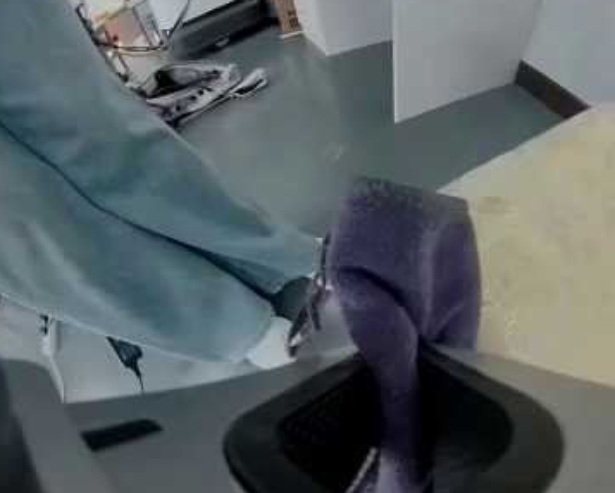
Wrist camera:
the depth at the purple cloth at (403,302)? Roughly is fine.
It's 9cm away.

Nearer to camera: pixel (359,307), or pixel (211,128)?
Pretty sure it's pixel (359,307).

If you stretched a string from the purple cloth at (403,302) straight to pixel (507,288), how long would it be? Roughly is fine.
roughly 5cm

